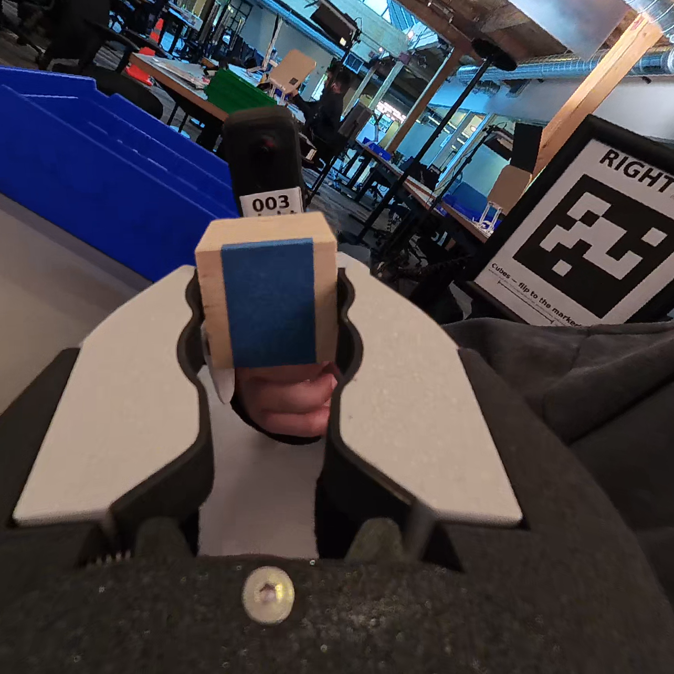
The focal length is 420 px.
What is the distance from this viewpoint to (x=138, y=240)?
38.3 cm

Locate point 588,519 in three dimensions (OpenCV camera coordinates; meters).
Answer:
(0.034, 0.026, 0.069)

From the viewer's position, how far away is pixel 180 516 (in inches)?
2.87

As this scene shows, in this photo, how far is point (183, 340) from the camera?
0.091m

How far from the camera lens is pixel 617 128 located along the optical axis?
631mm

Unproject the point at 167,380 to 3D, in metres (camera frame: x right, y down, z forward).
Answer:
(-0.035, 0.008, 0.081)

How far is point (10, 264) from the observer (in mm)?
305

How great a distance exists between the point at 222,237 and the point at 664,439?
361 millimetres

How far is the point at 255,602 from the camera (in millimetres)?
52

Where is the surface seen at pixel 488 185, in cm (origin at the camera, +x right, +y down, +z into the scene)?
(151.5, -161.5, 462.0)

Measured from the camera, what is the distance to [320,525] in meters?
0.319

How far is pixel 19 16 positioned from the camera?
9.228 feet

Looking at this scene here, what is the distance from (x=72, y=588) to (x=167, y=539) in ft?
0.040

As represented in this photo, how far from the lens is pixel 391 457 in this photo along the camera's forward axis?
73 millimetres

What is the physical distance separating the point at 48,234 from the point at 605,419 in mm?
515
